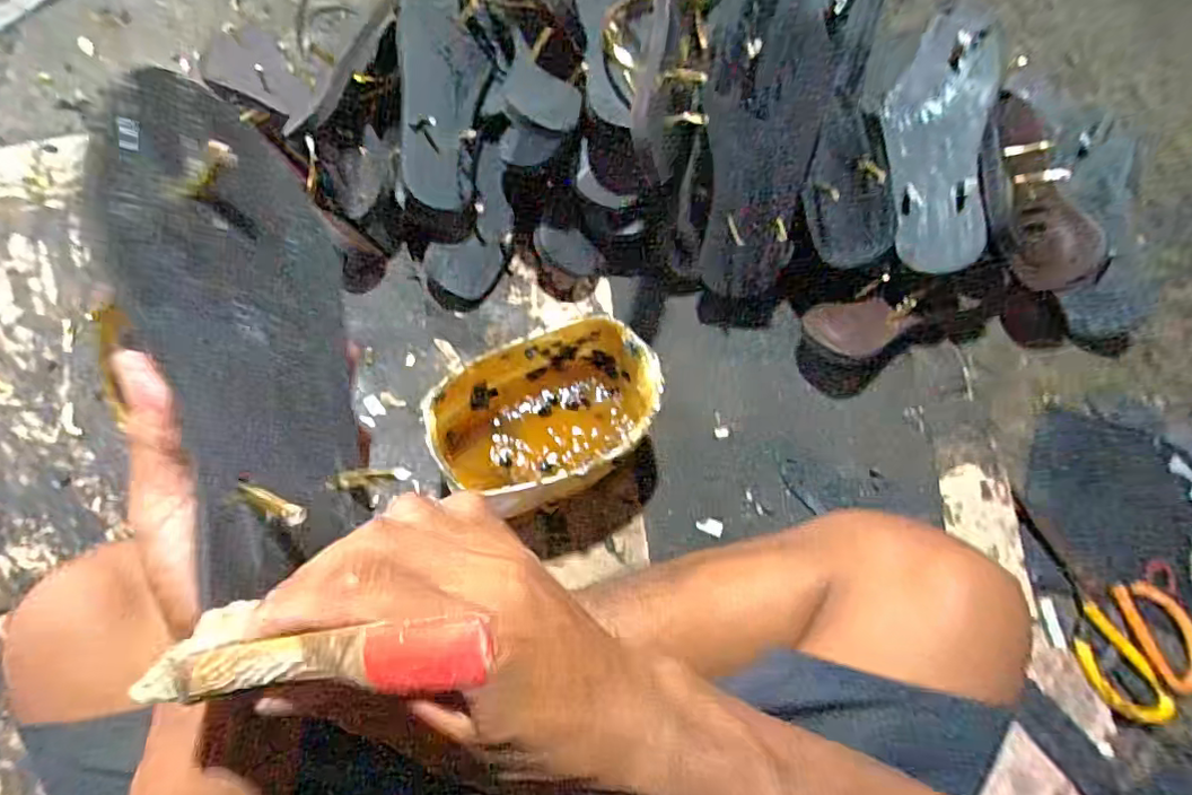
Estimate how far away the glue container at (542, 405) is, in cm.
57.5
